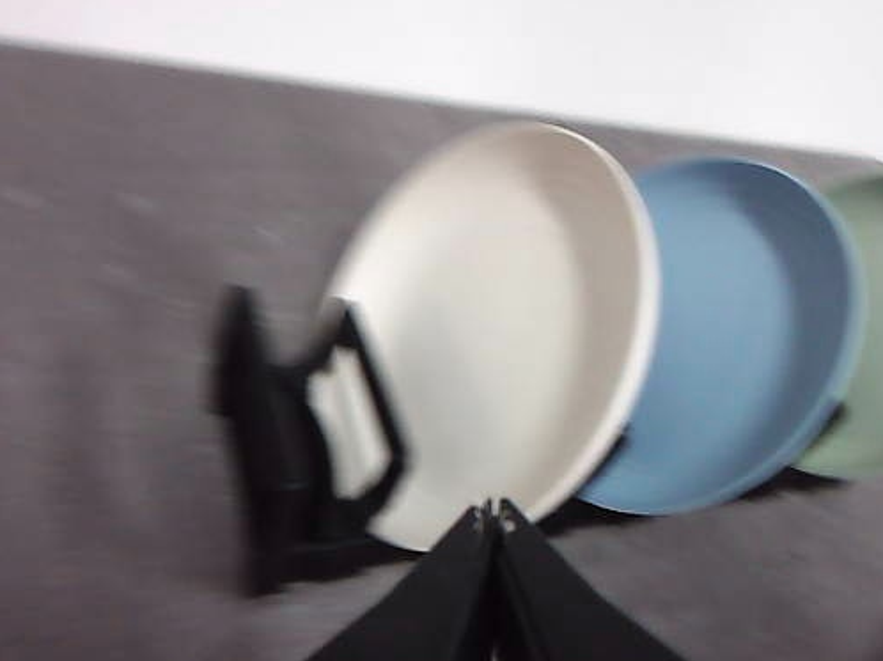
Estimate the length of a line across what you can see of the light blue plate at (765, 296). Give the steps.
Actual span ≈ 18.0 cm
Opposite edges: (704, 506), (765, 166)
Apparent span = √((765 - 704)² + (506 - 166)²) = 345 px
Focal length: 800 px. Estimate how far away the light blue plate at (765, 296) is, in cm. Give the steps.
Depth = focal length · actual span / apparent span = 800 · 18.0 / 345 = 41.7 cm
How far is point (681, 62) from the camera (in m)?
0.847
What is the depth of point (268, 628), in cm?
35.0
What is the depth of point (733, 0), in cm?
81.3
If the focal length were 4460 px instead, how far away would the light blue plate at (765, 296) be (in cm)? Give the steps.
Depth = focal length · actual span / apparent span = 4460 · 18.0 / 345 = 232.7 cm
